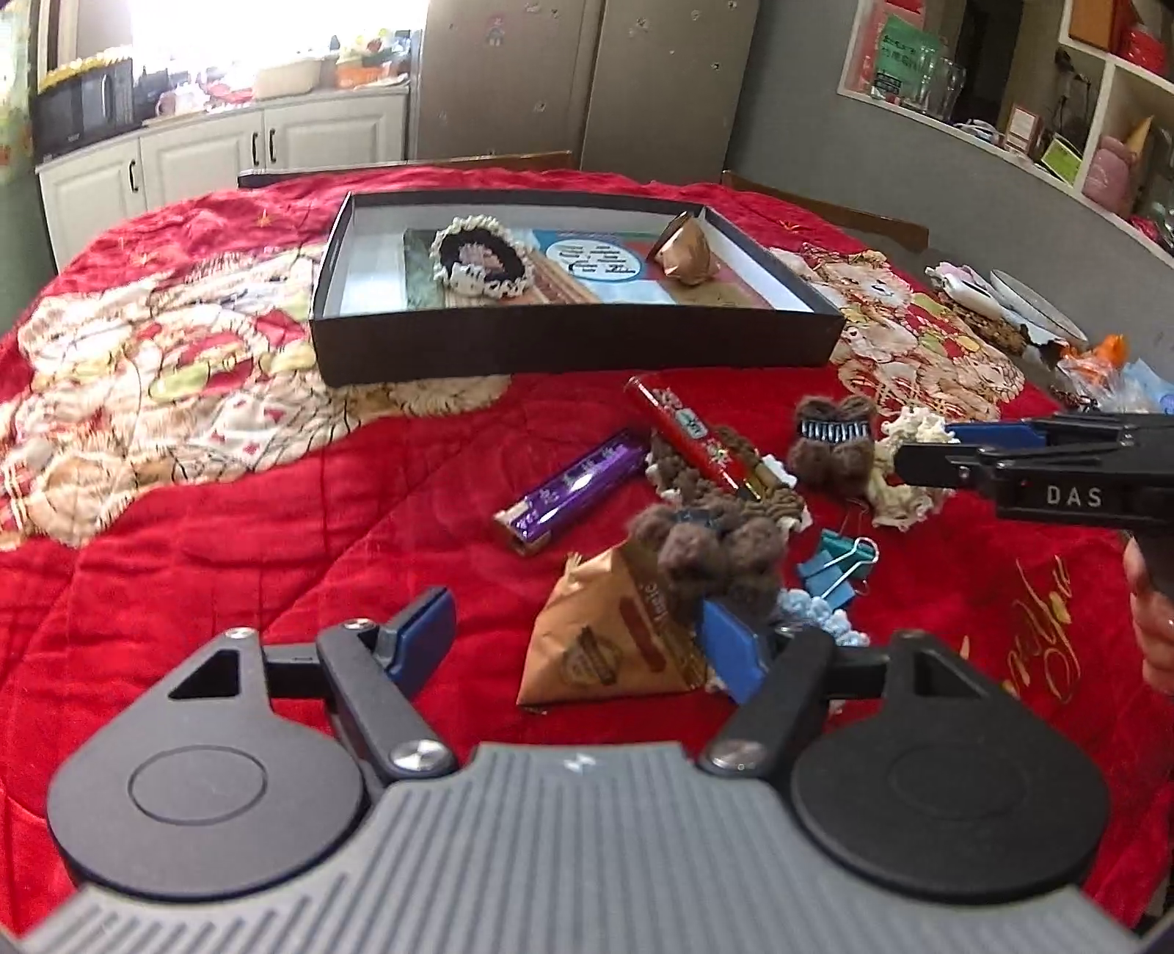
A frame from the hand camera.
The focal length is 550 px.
<question>What's the camera's distance to the red quilt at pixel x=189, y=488? Reply in plain English.</question>
<answer>I'd say 0.191 m.</answer>
<question>To pick up the purple packet, how wide is it across? Reply in plain English.</question>
<answer>That'd be about 0.018 m.</answer>
